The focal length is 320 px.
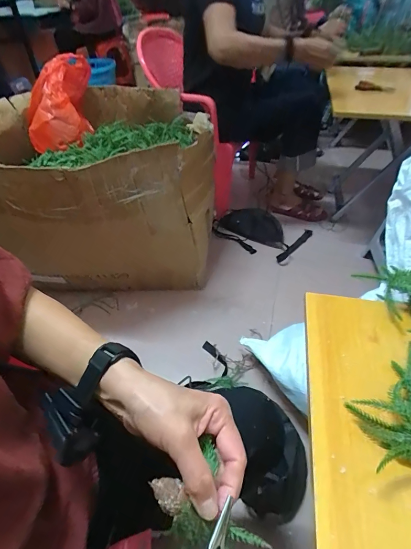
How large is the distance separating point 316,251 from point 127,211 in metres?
0.803

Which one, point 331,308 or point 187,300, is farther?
point 187,300

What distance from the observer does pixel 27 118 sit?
3.949 ft

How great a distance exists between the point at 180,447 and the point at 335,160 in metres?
2.011

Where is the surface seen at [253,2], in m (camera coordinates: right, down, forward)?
(0.160, -0.895, 1.057)

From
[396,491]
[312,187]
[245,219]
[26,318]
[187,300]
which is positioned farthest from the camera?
[312,187]

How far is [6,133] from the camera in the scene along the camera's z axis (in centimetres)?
118.8

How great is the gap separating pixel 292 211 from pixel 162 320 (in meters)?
0.805

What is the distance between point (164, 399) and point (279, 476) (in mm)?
552

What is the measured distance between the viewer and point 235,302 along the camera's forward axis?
1116 millimetres

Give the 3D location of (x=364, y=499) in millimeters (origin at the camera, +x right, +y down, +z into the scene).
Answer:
(133, 189, 269)

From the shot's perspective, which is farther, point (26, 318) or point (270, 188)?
point (270, 188)

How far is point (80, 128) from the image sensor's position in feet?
3.598

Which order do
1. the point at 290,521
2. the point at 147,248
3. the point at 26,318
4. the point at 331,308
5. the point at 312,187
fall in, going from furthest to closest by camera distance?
1. the point at 312,187
2. the point at 147,248
3. the point at 290,521
4. the point at 331,308
5. the point at 26,318

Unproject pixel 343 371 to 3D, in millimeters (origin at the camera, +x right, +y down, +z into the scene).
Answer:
(152, 107, 353)

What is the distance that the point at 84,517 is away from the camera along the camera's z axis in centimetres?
31.2

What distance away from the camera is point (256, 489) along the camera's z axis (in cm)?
65.9

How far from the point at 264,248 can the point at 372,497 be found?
1.099m

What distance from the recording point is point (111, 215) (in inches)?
32.71

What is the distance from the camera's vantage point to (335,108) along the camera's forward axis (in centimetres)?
100.0

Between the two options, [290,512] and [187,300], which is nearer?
[290,512]

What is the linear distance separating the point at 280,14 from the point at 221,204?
32.35 inches

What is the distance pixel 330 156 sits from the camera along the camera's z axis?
6.290 feet
